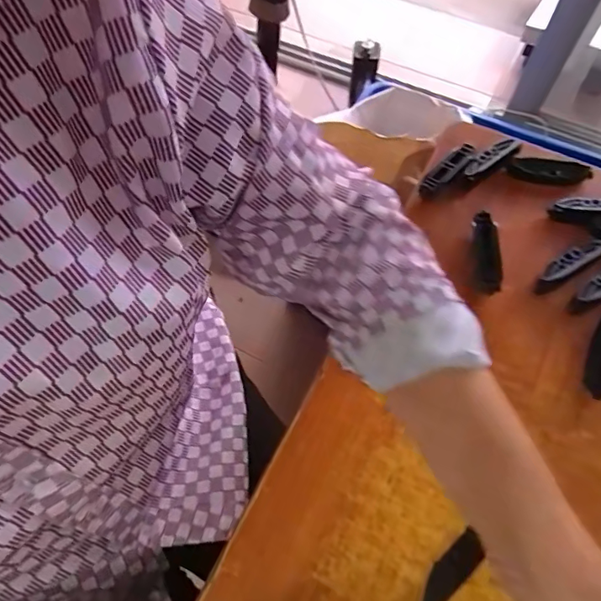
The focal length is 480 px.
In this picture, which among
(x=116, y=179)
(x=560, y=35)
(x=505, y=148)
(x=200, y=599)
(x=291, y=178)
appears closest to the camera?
(x=116, y=179)

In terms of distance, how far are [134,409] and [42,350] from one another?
8.1 cm

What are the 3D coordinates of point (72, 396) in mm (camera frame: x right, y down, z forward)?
(-105, 44, 222)

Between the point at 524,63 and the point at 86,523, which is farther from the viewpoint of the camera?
the point at 524,63

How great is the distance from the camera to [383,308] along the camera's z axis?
0.287 m

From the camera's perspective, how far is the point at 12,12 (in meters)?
0.156

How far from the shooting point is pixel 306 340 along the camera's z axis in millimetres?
1034

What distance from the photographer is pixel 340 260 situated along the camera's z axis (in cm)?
30.4

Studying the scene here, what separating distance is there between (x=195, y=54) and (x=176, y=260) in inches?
3.64

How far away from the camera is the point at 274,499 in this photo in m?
0.353

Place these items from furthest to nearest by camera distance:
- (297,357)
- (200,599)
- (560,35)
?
(560,35), (297,357), (200,599)

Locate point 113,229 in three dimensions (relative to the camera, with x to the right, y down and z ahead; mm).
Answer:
(-83, -32, 211)

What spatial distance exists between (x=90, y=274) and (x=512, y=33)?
156.4 centimetres

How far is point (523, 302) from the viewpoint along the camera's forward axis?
0.413 metres

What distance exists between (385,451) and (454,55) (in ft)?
4.808

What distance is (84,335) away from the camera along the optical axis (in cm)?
21.4

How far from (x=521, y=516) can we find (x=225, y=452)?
25.1 centimetres

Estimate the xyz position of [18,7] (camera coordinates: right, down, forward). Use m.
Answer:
(-0.094, -0.098, 0.156)

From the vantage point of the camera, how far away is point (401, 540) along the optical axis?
34.1cm

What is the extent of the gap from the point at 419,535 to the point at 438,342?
15.3cm

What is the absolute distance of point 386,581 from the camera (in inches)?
13.02

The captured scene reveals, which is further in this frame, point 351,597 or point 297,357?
point 297,357

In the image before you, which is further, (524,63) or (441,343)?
(524,63)
